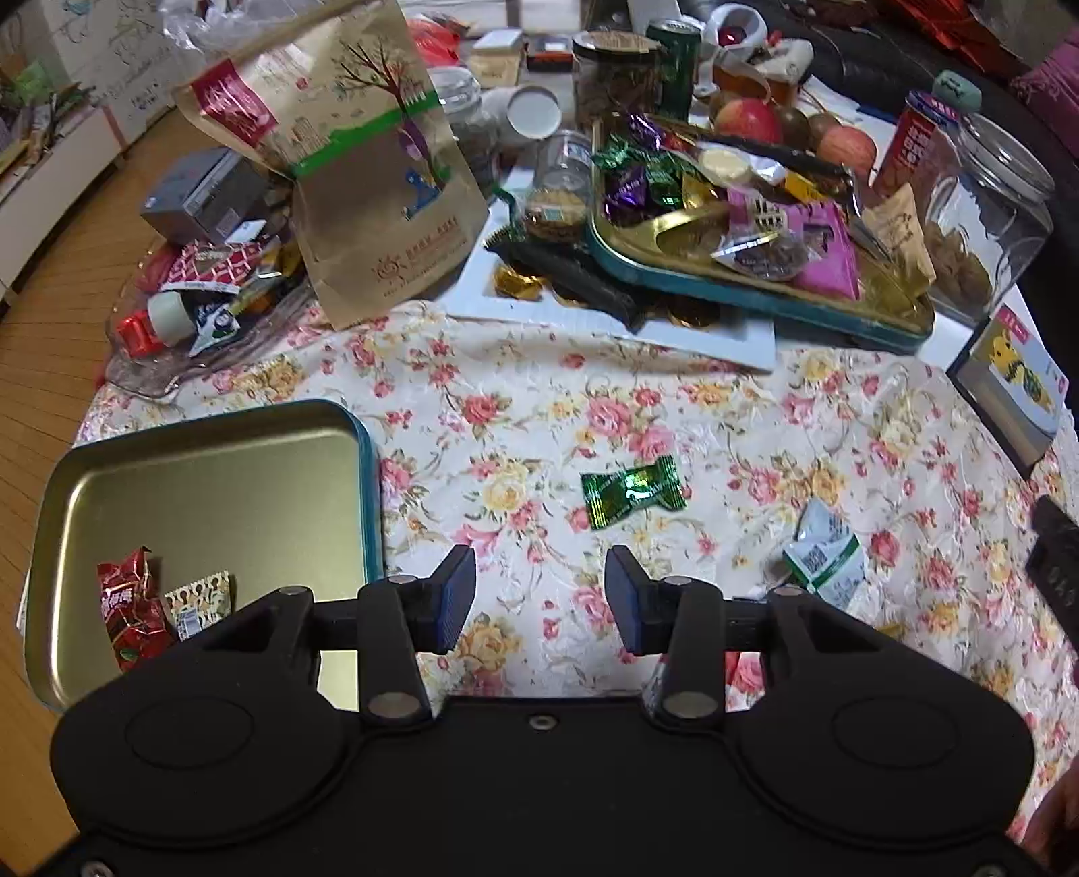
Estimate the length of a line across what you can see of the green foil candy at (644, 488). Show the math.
True size ≈ 5.7 cm
Edges: (584, 503), (680, 480)
Size in the image = √((680 - 584)² + (503 - 480)²) = 99 px
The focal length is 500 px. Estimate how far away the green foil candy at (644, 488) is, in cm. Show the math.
Distance = focal length · true size / size in the image = 500 · 5.7 / 99 = 28.8 cm
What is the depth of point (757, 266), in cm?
27.6
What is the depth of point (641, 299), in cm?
31.8
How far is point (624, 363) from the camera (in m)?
0.317
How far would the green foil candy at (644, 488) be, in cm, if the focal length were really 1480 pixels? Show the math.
Distance = focal length · true size / size in the image = 1480 · 5.7 / 99 = 85.2 cm
